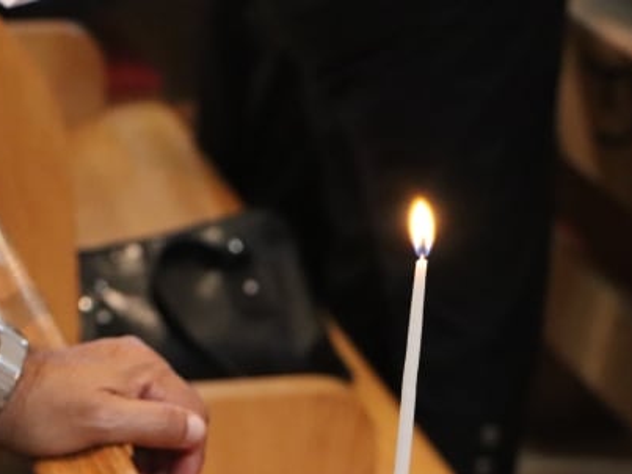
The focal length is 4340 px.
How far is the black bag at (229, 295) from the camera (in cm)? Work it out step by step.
Edge pixels: (79, 314), (320, 310)
True size ≈ 20.1 cm
Apparent size = √((320 − 79)² + (314 − 310)²) = 241 px
Distance = focal length × true size / apparent size = 4340 × 20.1 / 241 = 362.0 cm
